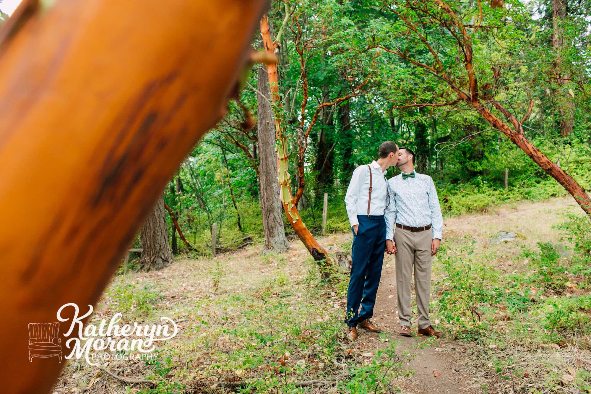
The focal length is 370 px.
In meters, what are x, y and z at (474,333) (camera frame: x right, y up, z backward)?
(2.07, -1.58, -4.23)

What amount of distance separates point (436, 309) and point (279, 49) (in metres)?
5.99

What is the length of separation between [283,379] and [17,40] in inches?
136

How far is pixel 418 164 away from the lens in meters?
21.8

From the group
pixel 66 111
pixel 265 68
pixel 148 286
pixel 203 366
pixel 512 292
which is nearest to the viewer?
pixel 66 111

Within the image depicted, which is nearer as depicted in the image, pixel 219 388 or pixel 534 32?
pixel 219 388

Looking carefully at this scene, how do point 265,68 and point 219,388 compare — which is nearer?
point 219,388

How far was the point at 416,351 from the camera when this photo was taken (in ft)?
13.2

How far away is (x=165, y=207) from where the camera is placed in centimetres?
1388

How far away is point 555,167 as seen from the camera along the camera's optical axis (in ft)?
18.8

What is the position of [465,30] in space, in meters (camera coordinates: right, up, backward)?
(2.74, 2.67, -5.88)

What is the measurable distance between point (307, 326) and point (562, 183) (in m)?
4.72

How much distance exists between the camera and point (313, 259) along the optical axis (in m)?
7.86

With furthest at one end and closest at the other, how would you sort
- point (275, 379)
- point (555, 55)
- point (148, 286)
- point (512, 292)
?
point (148, 286), point (555, 55), point (512, 292), point (275, 379)

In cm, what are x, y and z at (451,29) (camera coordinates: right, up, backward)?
(267, 286, -624)

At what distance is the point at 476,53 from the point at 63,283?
7.79 m

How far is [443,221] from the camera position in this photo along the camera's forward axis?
1301cm

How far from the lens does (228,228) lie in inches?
650

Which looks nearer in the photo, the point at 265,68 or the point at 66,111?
the point at 66,111

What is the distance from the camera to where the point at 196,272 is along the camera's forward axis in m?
9.30

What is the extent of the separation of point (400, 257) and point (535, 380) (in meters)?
1.78

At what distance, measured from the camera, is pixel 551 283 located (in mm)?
5191

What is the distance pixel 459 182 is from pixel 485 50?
42.4 ft
